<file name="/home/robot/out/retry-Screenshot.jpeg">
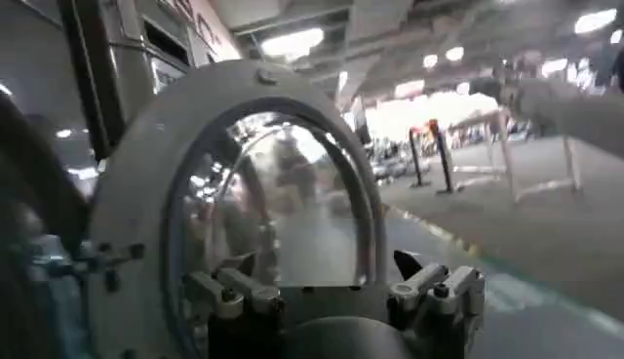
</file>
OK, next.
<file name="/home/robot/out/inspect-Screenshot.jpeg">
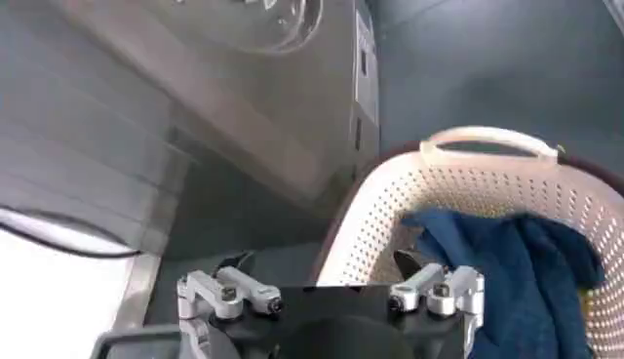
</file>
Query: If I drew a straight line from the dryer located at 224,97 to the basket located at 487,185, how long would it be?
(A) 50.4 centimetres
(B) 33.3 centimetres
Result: B
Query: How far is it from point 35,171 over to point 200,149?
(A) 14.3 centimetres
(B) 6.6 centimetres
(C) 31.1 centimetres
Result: C
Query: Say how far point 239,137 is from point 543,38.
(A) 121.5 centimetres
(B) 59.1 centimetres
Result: B
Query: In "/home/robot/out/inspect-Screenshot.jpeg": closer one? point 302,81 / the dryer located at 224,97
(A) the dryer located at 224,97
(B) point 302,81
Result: A
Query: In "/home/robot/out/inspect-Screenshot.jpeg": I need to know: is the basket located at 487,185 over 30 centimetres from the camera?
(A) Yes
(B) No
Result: A
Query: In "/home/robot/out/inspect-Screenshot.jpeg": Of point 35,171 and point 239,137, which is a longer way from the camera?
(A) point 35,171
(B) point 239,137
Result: A
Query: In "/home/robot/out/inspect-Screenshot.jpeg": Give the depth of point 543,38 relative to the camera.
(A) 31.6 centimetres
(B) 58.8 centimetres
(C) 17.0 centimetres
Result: B
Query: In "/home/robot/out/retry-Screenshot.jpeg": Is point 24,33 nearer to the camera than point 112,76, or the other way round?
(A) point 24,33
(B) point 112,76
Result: A
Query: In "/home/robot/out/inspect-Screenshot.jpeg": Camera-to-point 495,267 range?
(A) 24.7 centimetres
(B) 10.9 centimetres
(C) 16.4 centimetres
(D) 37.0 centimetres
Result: D
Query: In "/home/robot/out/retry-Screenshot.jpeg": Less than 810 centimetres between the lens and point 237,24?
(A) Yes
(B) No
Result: A
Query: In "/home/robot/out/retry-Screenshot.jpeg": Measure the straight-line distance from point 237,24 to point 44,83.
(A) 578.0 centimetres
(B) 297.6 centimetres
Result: A
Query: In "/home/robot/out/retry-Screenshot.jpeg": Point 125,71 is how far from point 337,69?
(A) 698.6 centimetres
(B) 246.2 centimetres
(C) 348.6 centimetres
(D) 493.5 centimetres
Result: A
